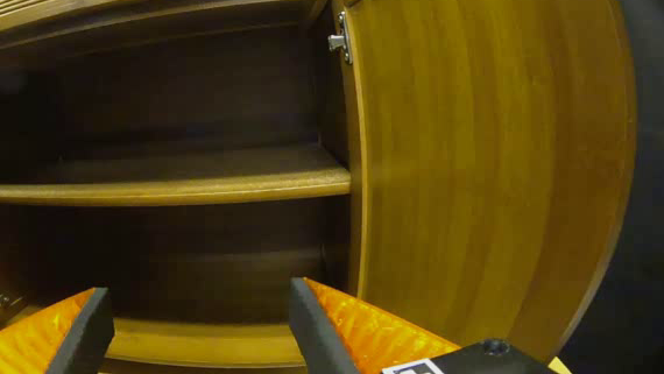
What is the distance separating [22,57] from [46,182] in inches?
9.44

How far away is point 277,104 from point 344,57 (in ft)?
1.398

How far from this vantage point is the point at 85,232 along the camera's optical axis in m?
0.764

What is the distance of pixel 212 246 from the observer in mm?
836

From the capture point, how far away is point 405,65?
0.242 meters

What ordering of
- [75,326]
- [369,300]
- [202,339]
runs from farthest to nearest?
[202,339], [369,300], [75,326]

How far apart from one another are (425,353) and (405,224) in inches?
7.26

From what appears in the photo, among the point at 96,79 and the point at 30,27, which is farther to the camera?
the point at 96,79

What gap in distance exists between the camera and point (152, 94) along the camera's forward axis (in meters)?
0.694

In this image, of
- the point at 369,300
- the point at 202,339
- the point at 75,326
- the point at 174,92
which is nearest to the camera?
the point at 75,326

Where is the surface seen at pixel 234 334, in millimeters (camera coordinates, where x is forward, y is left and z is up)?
(562, 136, -280)

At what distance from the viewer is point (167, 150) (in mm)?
732

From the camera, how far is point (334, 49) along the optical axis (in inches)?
14.34

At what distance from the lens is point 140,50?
2.170 feet

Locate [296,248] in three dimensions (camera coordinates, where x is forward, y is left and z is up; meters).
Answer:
(0.872, 0.077, -0.164)

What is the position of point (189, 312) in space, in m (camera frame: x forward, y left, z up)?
(0.614, 0.236, -0.268)

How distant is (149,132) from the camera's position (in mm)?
713

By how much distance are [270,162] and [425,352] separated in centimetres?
47.5

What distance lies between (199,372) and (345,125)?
1.670 feet

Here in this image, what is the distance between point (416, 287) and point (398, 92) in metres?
0.158

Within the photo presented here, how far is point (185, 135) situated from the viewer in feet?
2.405

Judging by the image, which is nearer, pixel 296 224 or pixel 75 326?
pixel 75 326

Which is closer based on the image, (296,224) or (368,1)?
(368,1)
